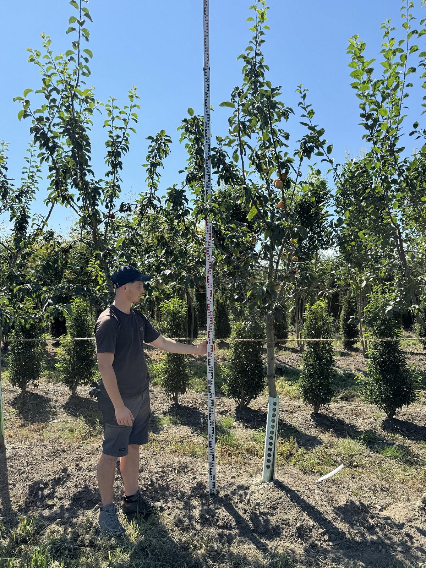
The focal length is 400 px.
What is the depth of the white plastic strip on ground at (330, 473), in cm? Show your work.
Endpoints: (317, 482), (344, 465)
Actual size: about 29.2 cm
Apparent size = sqrt((344 - 317)^2 + (482 - 465)^2) = 32 px
Distance from the camera = focal length * actual size / apparent size = 400 * 29.2 / 32 = 365.0 cm
